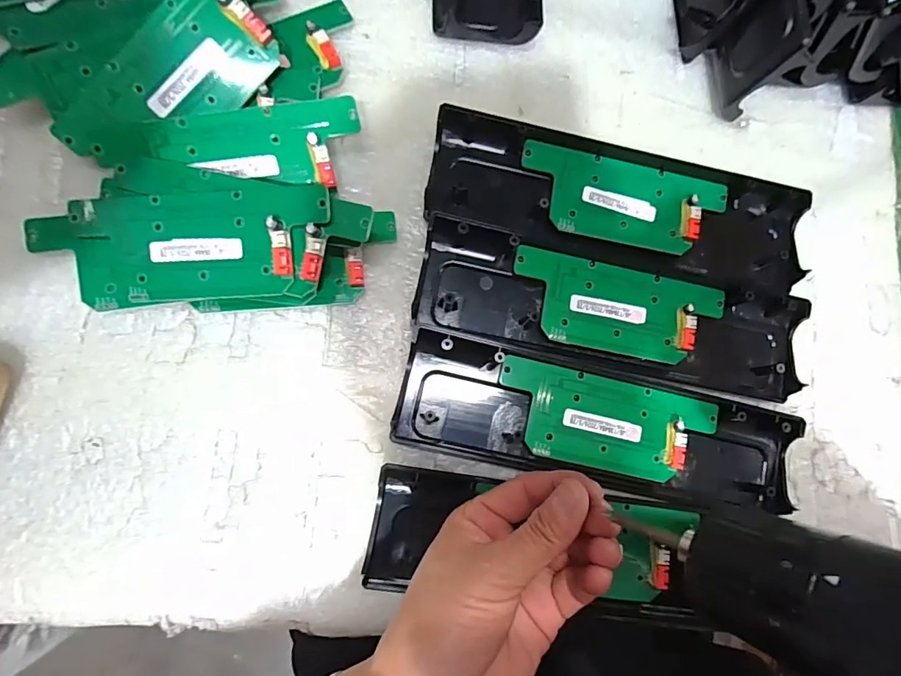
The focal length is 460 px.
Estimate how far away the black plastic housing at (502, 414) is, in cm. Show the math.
Edge pixels: (401, 385), (786, 475)
Actual span ≈ 24.0 cm
Span in pixels = sqrt((786 - 401)^2 + (475 - 385)^2) = 395 px
Depth = focal length * actual span / span in pixels = 460 * 24.0 / 395 = 27.9 cm
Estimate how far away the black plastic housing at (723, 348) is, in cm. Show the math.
Edge pixels: (419, 272), (793, 356)
Actual span ≈ 24.0 cm
Span in pixels = sqrt((793 - 419)^2 + (356 - 272)^2) = 383 px
Depth = focal length * actual span / span in pixels = 460 * 24.0 / 383 = 28.8 cm
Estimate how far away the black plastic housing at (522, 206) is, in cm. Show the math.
Edge pixels: (432, 160), (795, 247)
Actual span ≈ 24.0 cm
Span in pixels = sqrt((795 - 432)^2 + (247 - 160)^2) = 373 px
Depth = focal length * actual span / span in pixels = 460 * 24.0 / 373 = 29.6 cm
